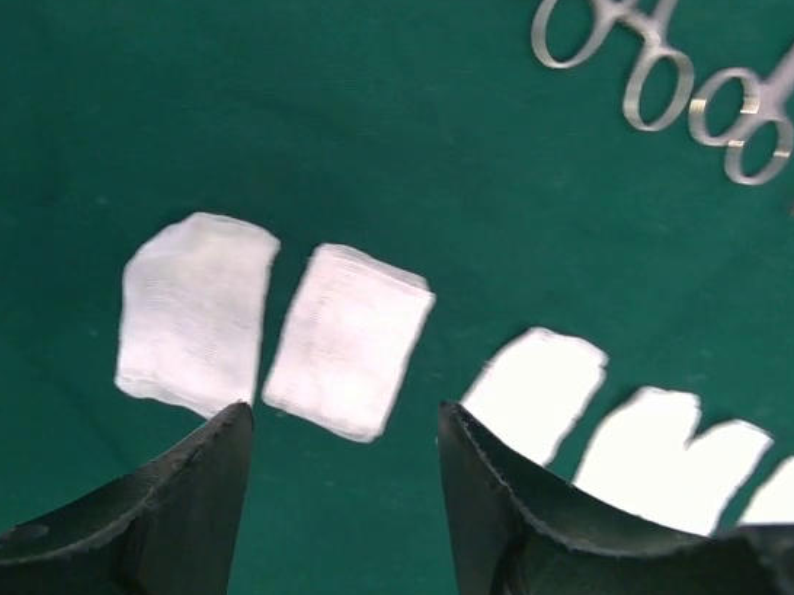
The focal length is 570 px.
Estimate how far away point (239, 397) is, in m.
0.209
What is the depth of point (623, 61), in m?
0.198
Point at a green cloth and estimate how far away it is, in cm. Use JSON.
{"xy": [373, 108], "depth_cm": 18.4}
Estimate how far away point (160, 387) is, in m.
0.201
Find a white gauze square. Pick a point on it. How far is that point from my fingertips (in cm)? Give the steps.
Where the fingertips would meet: pixel (345, 410), depth ≈ 14.8 cm
White gauze square: pixel (357, 317), depth ≈ 20.9 cm
Ahead = object depth − fingertip depth = 20.9 − 14.8 = 6.1 cm
Right of the fingertips ≈ 0.1 cm
Down from the fingertips ≈ -2.4 cm
Distance = √(ahead² + right² + down²) = √(6.1² + 0.1² + (-2.4)²) = 6.6 cm
